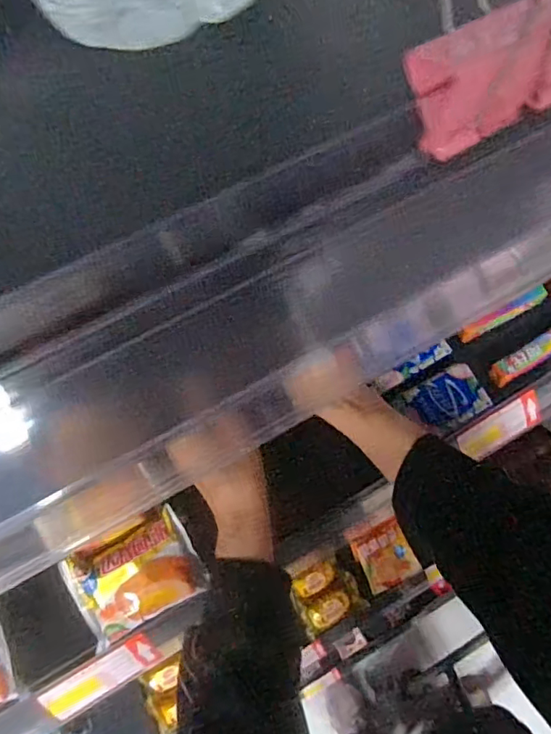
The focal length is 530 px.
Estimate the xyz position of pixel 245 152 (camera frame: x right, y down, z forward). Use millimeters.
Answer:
(-10, -77, 192)

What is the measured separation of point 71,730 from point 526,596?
821 millimetres

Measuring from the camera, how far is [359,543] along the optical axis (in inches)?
37.01

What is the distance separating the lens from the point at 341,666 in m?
1.161

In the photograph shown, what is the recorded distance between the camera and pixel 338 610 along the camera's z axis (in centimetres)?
90.1

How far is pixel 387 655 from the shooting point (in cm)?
116.2

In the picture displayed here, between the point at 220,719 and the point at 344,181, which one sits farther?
the point at 220,719

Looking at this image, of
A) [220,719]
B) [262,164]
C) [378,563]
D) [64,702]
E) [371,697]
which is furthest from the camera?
[371,697]

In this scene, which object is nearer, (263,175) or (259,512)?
(263,175)

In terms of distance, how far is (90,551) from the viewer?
42.2 centimetres

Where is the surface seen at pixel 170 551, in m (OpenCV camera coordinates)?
(-0.082, 0.145, 0.418)

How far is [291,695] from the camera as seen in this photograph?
37.6 centimetres

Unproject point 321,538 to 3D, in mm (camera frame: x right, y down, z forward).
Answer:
(87, 313, 960)

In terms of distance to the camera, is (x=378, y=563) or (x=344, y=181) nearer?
(x=344, y=181)

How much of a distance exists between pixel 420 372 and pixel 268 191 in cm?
32.4

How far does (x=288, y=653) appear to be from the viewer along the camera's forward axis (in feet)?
1.280

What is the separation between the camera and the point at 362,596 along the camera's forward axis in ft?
3.019

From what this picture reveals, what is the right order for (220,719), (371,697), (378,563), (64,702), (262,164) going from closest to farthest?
(262,164) → (220,719) → (64,702) → (378,563) → (371,697)

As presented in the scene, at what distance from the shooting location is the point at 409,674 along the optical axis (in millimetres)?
1138

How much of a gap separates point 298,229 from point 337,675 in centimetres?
120.0

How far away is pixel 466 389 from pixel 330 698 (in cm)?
95.6

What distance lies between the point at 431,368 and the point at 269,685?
29.2 cm
